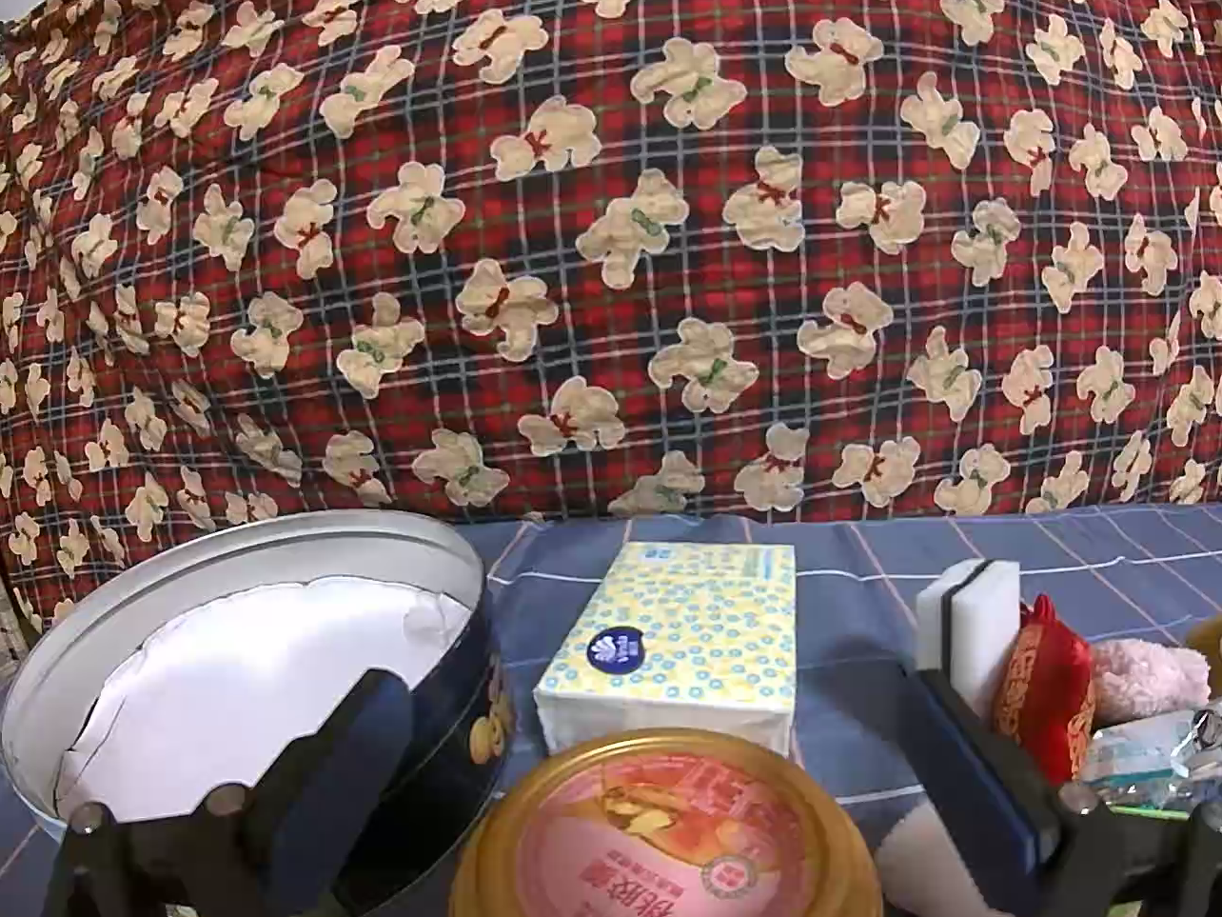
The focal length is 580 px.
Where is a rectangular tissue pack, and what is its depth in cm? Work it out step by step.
Location: (678, 647)
Edges: (560, 646), (795, 649)
Size in pixels = sqrt((795 - 560)^2 + (649 - 646)^2) = 235 px
Physical size: about 9.1 cm
Depth = focal length * physical size / size in pixels = 580 * 9.1 / 235 = 22.5 cm
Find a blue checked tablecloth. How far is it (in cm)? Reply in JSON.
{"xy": [1144, 553], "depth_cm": 36.5}
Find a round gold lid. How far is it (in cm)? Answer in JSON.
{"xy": [667, 905], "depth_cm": 11.5}
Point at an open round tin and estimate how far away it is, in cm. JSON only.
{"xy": [240, 714], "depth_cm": 23.3}
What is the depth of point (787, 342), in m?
0.41
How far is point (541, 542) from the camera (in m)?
0.43
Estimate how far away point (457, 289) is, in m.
0.38
